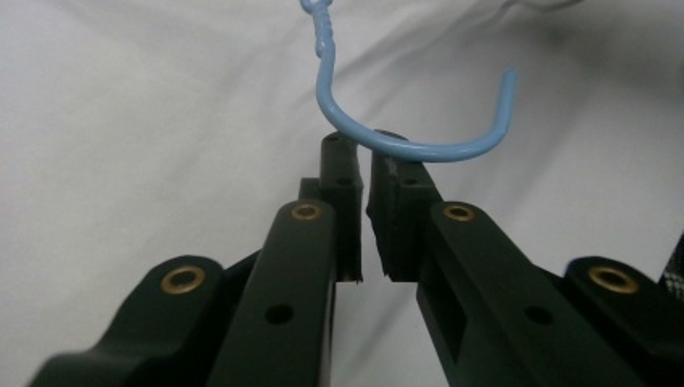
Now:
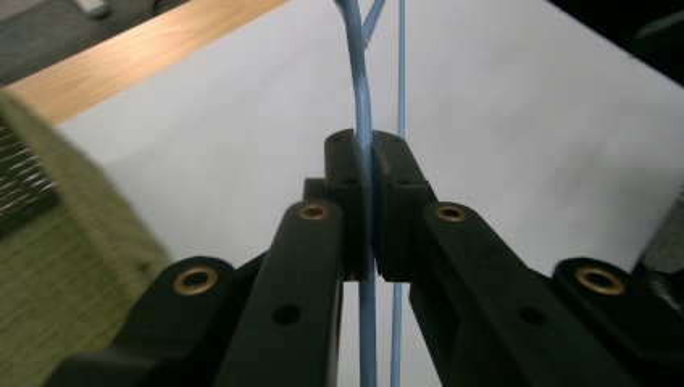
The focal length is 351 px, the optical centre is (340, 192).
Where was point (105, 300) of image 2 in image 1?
out of view
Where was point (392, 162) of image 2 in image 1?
on the gripper
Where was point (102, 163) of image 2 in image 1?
out of view
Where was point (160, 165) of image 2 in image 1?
out of view
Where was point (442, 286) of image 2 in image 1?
on the gripper
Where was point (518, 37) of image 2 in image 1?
out of view
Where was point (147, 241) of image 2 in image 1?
out of view
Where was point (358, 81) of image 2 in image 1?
moved
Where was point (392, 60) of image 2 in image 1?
out of view
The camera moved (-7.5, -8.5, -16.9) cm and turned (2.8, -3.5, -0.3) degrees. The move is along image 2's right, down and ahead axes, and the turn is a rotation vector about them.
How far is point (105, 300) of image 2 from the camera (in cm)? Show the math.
Match in image 1: out of view, so can't triangulate
Estimated depth ≈ 28.2 cm
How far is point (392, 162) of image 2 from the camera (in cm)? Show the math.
Match in image 1: it moves with the camera, so can't triangulate
Estimated depth ≈ 9.7 cm
